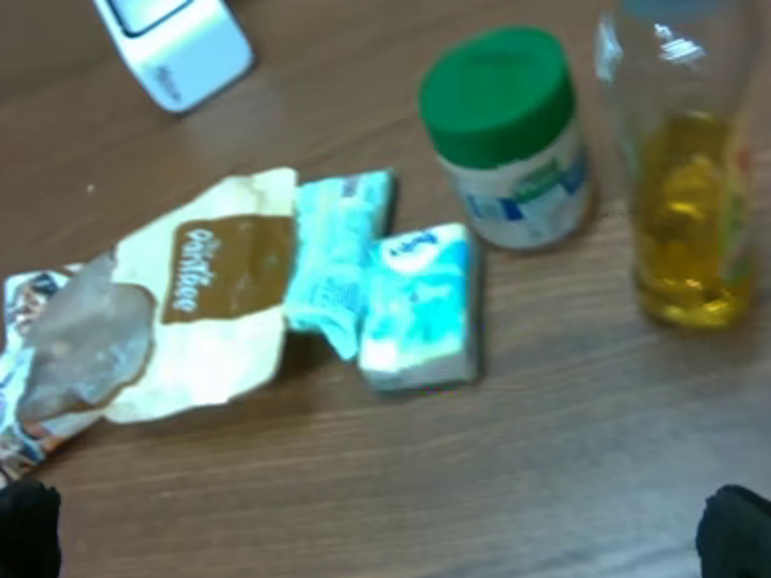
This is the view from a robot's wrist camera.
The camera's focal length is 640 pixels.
Question: Sanity check: how long is the green-capped container seen at <495, 89> really? In cm, please.
Answer: 9.8 cm

Question: open gripper how much for the green-capped container seen at <495, 89>? In cm, please.
Answer: 5.9 cm

